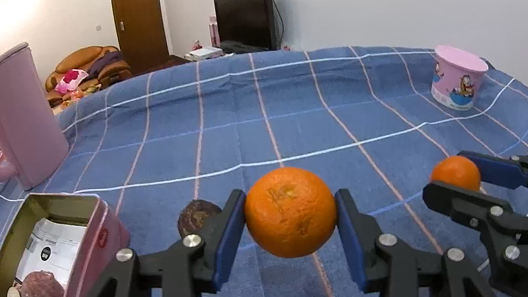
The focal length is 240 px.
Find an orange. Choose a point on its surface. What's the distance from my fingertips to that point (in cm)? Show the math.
Where the fingertips would meet: at (289, 197), depth ≈ 13.1 cm
Orange: at (291, 211), depth ≈ 9.8 cm
Forward = object depth - fingertip depth = 9.8 - 13.1 = -3.3 cm
Right of the fingertips ≈ 0.1 cm
Down from the fingertips ≈ -0.2 cm
Straight-line distance = sqrt(forward^2 + right^2 + down^2) = sqrt((-3.3)^2 + 0.1^2 + (-0.2)^2) = 3.3 cm
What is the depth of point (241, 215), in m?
0.105
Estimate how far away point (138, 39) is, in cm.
322.0
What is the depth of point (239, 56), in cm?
36.5
